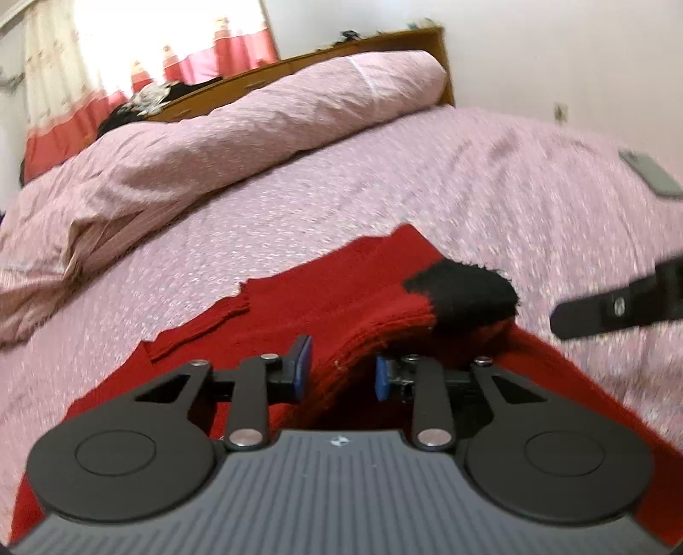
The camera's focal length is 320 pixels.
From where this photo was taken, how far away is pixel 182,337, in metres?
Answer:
0.292 metres
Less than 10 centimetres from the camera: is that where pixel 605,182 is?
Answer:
no
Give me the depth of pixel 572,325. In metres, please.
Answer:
0.092 metres
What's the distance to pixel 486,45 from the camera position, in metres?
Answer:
1.387 metres
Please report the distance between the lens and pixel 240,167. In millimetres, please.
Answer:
616 millimetres
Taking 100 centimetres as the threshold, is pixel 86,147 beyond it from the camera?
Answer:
yes
